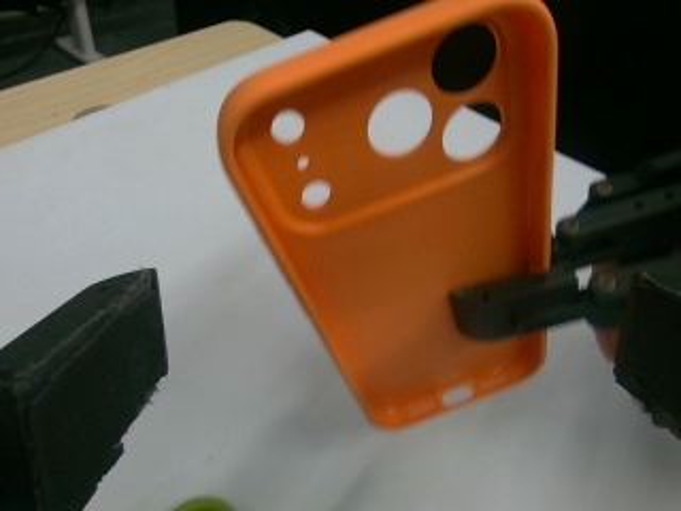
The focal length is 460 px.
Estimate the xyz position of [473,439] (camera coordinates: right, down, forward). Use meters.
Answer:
(0.067, 0.092, 0.230)

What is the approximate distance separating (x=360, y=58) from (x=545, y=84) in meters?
0.047

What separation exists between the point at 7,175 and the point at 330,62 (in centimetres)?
28.2

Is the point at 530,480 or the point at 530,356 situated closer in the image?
the point at 530,356

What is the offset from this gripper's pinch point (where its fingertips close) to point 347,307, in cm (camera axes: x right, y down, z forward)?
(-0.9, 0.9, 3.3)

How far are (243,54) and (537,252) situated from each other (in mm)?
426

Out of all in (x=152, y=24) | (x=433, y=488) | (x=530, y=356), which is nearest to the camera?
(x=530, y=356)

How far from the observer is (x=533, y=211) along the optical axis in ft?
0.450

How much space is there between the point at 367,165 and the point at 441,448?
16.3 cm

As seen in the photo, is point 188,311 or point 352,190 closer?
point 352,190

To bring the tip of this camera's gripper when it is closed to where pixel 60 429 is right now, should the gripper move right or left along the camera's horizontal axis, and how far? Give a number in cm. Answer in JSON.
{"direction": "left", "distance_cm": 4.8}

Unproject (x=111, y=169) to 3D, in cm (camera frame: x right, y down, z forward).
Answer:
(-15.2, -5.7, 30.9)

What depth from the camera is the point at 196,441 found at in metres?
0.206

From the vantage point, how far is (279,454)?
0.685 ft

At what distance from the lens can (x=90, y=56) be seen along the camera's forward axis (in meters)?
1.570

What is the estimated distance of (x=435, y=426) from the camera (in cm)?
23.0

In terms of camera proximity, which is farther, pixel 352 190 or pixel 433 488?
pixel 433 488

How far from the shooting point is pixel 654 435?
24.9 cm

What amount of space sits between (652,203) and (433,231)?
0.287ft

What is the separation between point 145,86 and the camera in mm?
415

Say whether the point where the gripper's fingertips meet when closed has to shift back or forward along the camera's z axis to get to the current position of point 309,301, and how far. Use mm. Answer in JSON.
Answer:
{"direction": "forward", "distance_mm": 23}

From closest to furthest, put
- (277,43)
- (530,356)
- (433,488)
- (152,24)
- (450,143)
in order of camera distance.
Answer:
1. (530,356)
2. (433,488)
3. (450,143)
4. (277,43)
5. (152,24)

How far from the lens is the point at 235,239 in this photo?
288 mm

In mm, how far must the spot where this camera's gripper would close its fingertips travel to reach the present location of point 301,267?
28

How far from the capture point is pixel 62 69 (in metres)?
1.528

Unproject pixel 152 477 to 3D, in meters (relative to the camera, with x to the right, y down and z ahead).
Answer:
(-0.078, 0.093, 0.193)

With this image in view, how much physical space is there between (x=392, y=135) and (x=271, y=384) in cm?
24.6
